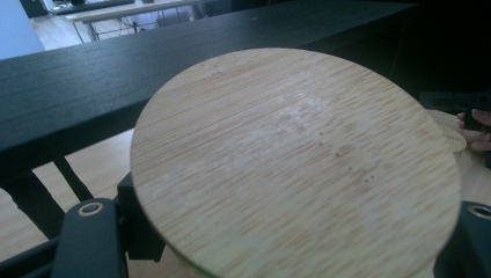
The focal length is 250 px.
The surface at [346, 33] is 0.0 centimeters above the work surface.
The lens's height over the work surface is 6.6 centimeters.
